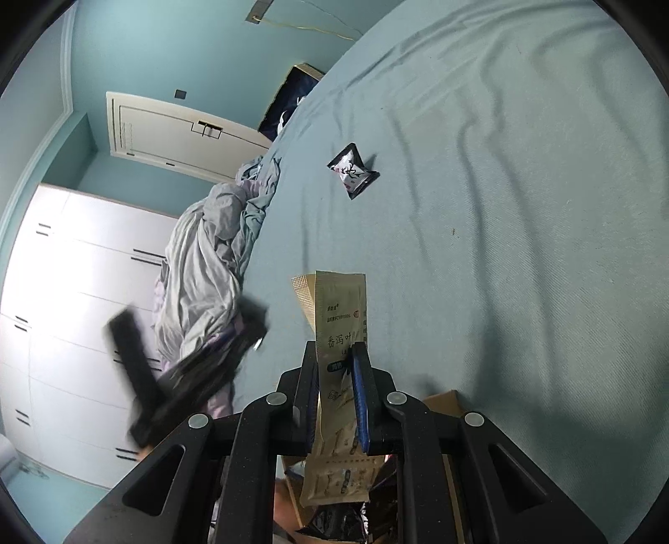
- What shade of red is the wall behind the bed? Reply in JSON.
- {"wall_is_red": false, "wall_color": "light blue-green"}
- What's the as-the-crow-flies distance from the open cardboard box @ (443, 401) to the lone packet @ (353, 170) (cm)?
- 29.5 cm.
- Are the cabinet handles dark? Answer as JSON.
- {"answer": "yes"}
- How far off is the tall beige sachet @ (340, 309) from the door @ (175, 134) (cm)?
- 259.8 cm.
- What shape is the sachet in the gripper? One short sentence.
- It is a long, narrow rectangle.
